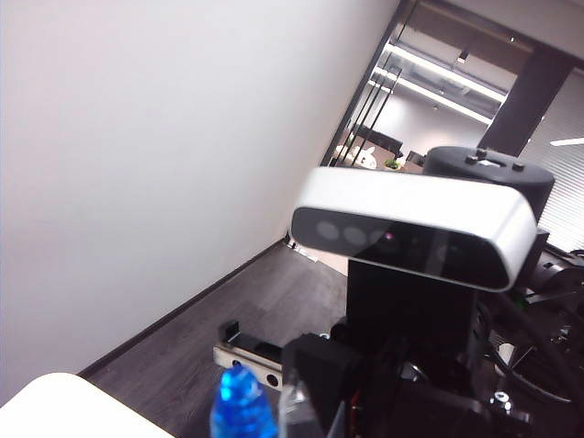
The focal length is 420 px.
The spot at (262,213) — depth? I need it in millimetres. Looks like 2185 millimetres.
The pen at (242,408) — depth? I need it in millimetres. Looks like 88 millimetres.
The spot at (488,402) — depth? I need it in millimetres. Looks like 144 millimetres.
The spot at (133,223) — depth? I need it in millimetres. Looks like 1228 millimetres.
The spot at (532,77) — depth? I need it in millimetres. Looks like 2702 millimetres.
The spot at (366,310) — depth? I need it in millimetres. Looks like 181 millimetres.
